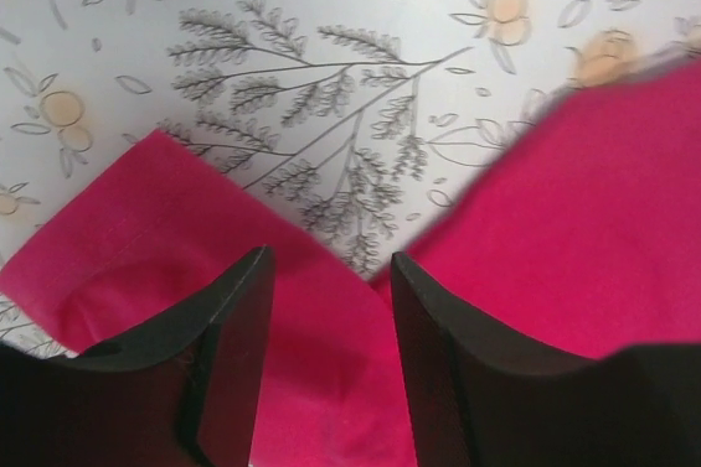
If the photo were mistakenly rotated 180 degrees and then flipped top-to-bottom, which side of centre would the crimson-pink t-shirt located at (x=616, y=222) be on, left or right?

Left.

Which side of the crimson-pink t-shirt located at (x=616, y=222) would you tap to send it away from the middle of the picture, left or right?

Left.

